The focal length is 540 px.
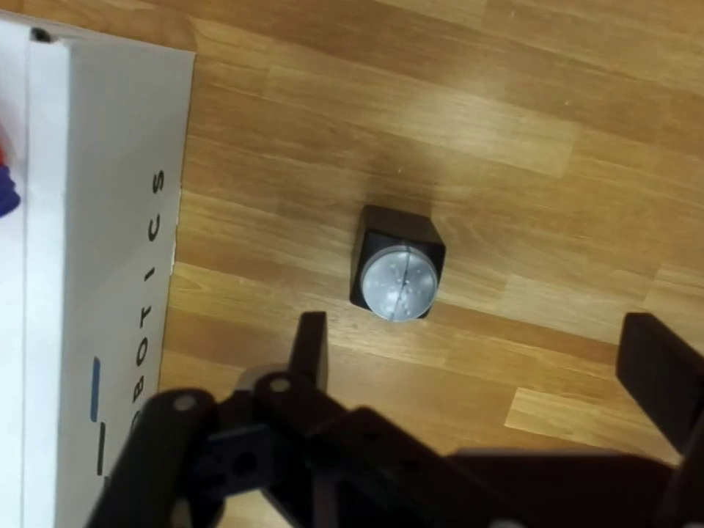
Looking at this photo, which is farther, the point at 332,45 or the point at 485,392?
the point at 485,392

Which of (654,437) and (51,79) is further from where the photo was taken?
(654,437)

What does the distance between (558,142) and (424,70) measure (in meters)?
0.075

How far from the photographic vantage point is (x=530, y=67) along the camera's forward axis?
249 mm

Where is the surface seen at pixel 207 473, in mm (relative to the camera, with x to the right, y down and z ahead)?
(-29, 43, 111)

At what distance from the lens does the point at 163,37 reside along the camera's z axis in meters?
0.249

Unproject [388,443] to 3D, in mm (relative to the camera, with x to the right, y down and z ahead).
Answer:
(6, 30, 89)

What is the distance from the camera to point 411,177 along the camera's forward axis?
0.267 metres

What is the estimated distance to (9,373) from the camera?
0.594 ft

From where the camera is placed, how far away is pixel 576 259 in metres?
0.280

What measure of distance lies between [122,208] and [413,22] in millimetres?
149

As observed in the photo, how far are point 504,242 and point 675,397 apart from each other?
156mm

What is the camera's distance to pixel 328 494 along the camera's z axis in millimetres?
97

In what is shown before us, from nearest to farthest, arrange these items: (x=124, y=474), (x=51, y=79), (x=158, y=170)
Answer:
(x=124, y=474), (x=51, y=79), (x=158, y=170)

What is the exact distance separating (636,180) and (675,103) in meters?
0.039

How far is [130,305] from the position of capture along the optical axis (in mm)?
233

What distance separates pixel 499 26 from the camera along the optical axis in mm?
243

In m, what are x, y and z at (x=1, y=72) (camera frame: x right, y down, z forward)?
(-0.093, -0.051, 0.147)

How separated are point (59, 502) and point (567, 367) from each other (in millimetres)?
252

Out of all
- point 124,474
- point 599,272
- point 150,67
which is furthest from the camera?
point 599,272

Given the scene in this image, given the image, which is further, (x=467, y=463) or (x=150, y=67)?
(x=150, y=67)

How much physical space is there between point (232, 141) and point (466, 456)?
208 millimetres

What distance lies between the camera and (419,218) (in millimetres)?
266
